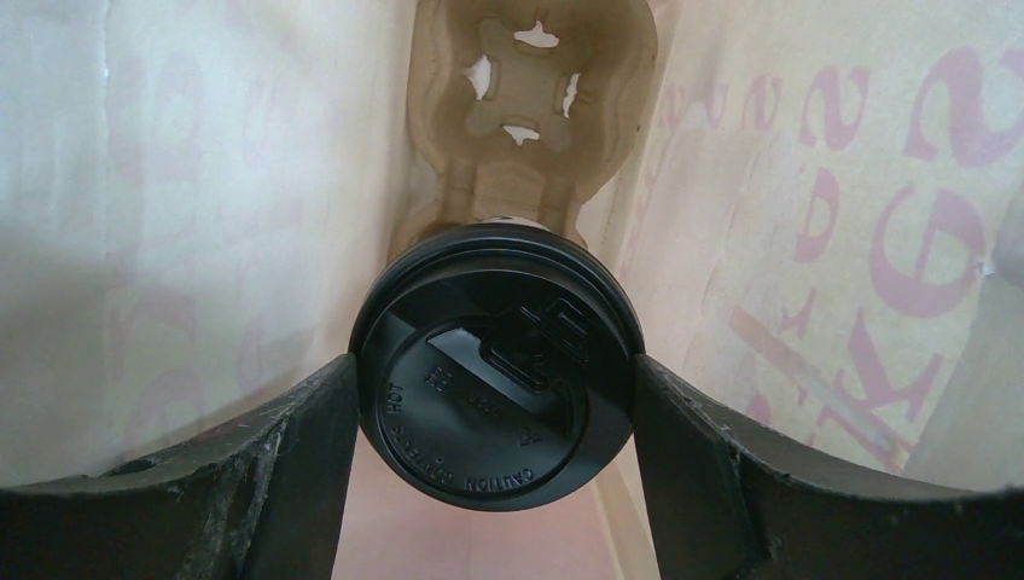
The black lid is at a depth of 13.1 centimeters.
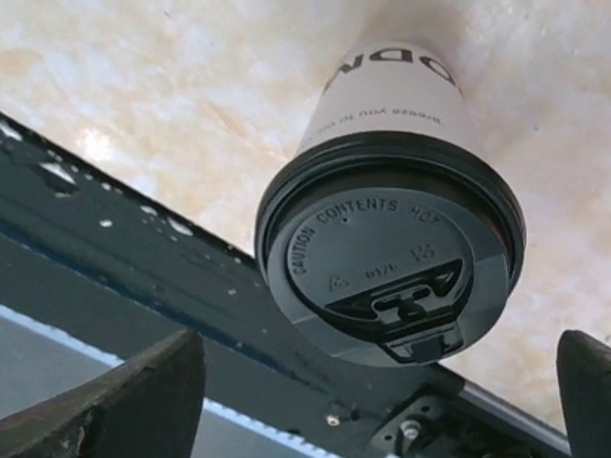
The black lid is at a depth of 19.2 centimeters.
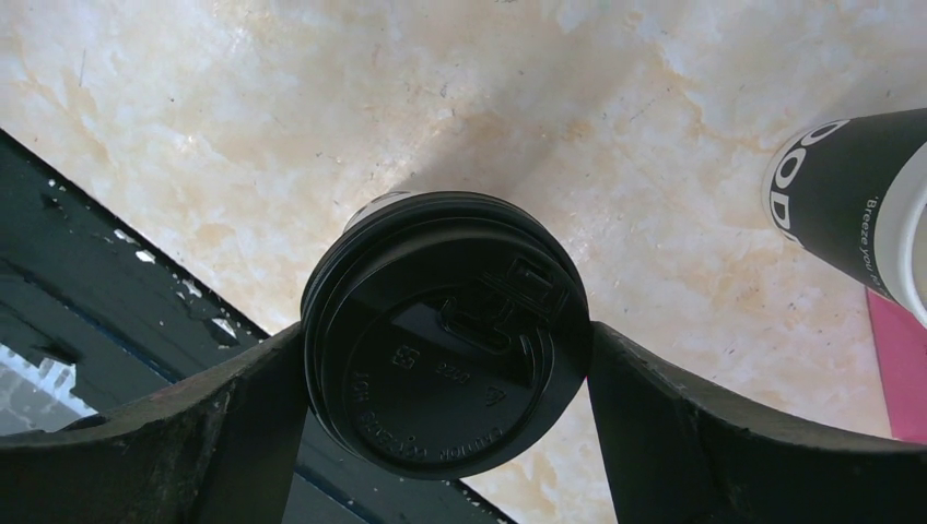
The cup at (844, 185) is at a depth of 18.0 centimeters.
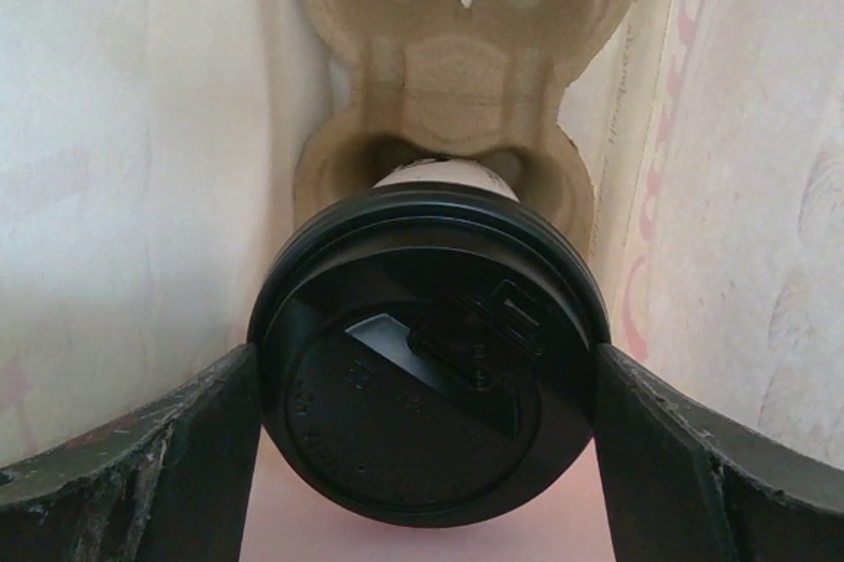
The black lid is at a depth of 13.1 centimeters.
